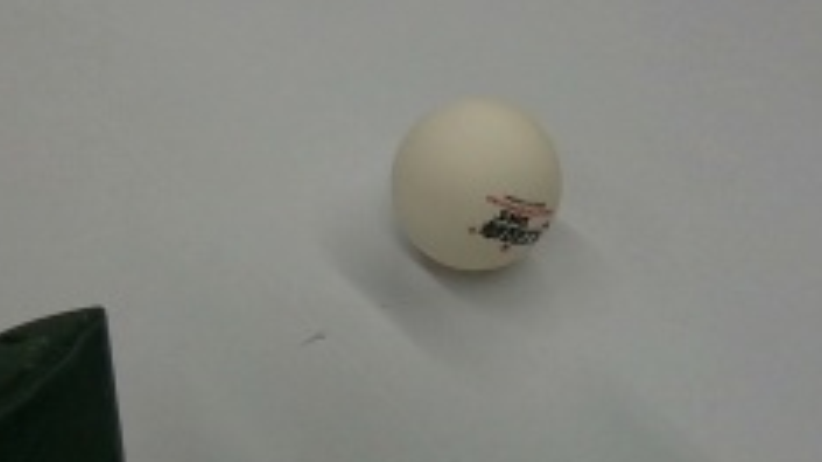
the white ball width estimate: 4 cm
